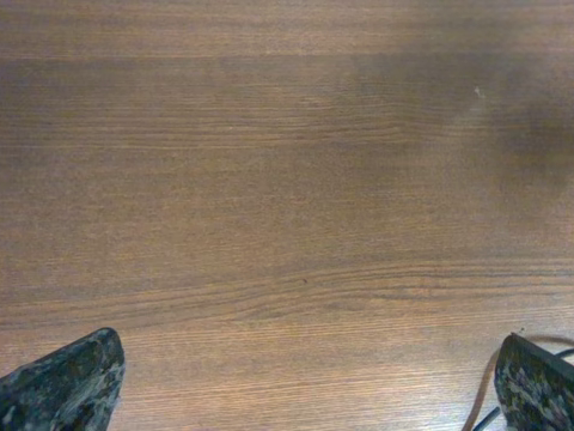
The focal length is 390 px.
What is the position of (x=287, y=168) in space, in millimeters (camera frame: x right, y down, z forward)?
(1, -48, 397)

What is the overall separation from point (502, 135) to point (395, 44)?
0.516ft

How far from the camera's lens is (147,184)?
1.285 ft

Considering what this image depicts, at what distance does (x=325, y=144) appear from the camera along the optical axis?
403 millimetres

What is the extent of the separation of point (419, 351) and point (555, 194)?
0.738 ft

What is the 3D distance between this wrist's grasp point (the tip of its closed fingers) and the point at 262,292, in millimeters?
279

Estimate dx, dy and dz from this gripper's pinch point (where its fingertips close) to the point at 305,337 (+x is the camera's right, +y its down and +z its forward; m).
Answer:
(0.011, 0.079, 0.266)

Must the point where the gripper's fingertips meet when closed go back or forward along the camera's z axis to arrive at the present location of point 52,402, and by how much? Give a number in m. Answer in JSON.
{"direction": "back", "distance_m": 0.023}

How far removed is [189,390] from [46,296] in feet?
0.51

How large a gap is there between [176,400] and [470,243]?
0.32 m

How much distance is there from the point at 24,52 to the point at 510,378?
20.09 inches

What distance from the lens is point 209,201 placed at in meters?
0.39

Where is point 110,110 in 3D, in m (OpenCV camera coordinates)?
(-0.178, -0.107, 0.409)

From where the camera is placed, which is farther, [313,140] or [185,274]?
[313,140]

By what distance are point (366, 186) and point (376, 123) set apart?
0.07 meters

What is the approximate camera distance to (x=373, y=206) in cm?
38.8

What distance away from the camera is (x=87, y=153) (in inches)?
15.68

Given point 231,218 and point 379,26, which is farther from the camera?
point 379,26

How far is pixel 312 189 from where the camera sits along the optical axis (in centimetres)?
39.2

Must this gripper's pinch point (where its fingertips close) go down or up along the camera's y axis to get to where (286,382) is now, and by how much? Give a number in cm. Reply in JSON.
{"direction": "down", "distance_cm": 11.7}

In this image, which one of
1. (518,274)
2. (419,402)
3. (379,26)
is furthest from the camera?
(379,26)

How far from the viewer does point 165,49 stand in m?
0.42

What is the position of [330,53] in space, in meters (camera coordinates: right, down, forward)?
(0.049, -0.179, 0.426)

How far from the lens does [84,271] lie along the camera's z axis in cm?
37.3

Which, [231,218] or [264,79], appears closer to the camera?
[231,218]

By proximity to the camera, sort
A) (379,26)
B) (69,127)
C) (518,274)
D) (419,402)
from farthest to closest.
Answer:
(379,26) → (69,127) → (518,274) → (419,402)

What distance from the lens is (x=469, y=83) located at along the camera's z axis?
421 mm
